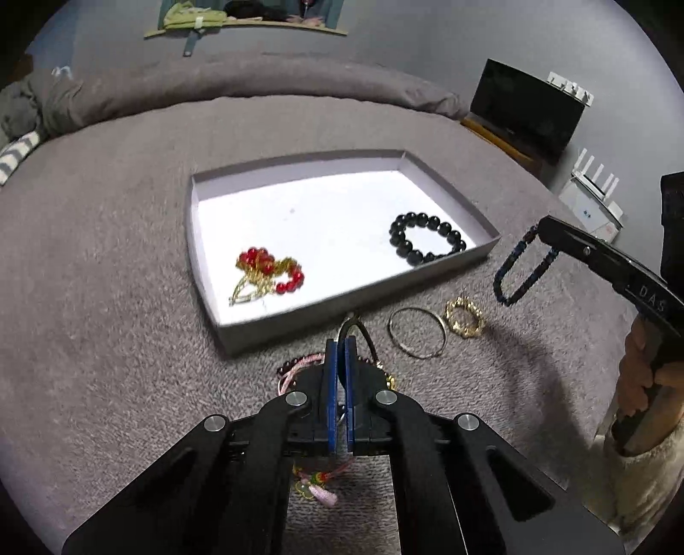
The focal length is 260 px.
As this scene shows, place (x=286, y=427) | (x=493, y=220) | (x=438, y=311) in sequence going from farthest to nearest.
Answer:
(x=493, y=220), (x=438, y=311), (x=286, y=427)

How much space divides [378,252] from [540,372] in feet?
0.65

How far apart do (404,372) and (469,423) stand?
0.361ft

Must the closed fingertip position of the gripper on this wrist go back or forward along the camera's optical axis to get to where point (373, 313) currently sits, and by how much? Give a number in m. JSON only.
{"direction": "forward", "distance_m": 0.068}

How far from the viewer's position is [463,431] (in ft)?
0.20

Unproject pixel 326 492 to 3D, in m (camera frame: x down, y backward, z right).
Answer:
(0.115, -0.109, -0.008)

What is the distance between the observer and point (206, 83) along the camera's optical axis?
47.1cm

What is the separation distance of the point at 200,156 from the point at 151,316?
264 mm

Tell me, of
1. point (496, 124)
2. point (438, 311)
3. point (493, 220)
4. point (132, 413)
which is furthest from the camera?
point (496, 124)

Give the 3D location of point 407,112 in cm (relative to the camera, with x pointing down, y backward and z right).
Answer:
(-54.5, -69.8, 20.9)

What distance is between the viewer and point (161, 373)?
0.13m

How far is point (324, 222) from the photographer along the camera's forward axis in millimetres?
255

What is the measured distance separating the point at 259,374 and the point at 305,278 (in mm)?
84

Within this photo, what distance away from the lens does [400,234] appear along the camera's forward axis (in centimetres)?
24.8

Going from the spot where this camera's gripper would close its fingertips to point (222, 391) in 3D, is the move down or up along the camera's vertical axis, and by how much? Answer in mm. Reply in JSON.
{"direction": "down", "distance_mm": 33}

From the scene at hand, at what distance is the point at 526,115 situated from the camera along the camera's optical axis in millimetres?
975

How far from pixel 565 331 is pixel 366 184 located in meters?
0.31

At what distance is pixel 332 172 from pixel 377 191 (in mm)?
61

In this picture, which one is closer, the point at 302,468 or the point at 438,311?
the point at 302,468

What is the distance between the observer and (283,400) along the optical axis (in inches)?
3.04

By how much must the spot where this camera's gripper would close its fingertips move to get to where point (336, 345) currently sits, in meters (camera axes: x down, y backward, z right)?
(-0.007, 0.018, -0.002)

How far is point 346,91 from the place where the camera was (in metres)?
0.65

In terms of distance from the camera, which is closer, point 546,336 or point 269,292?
point 269,292

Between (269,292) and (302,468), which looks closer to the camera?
(302,468)

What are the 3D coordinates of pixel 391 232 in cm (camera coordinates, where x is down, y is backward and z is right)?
(-5.1, -26.1, 5.0)

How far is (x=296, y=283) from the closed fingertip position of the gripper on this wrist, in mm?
81

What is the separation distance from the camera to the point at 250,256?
19.9 cm
